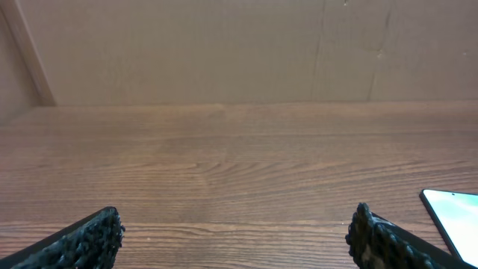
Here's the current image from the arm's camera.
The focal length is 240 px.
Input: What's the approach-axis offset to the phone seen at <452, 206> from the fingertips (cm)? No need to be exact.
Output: ~16 cm.
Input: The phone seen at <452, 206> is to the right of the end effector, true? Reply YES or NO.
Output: YES.
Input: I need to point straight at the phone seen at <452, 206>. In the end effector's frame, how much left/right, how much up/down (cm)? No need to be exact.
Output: 27 cm right, 14 cm down.
